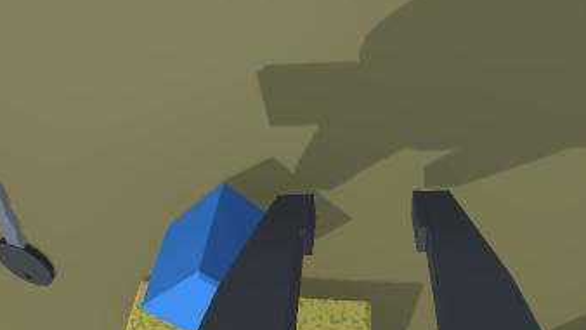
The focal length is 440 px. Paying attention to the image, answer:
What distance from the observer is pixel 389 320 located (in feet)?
0.529

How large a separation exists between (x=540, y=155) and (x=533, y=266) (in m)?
0.052

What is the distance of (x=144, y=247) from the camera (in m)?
0.144

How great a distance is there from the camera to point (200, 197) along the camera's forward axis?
124mm

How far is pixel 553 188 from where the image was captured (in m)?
0.107

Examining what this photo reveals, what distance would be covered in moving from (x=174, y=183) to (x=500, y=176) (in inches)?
3.46

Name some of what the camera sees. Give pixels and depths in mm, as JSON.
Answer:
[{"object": "key", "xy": [16, 247], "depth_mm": 152}, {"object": "block", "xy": [198, 257], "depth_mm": 101}]

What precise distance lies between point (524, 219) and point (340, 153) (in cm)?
5.9

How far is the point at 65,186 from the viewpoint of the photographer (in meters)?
0.128

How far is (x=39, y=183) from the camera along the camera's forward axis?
129mm

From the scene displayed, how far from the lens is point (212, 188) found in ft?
0.396

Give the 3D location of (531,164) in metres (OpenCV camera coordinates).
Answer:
(0.061, 0.000, 0.103)

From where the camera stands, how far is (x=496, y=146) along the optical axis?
0.329 ft

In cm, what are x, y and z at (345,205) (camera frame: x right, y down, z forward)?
(1.4, 1.1, 12.0)
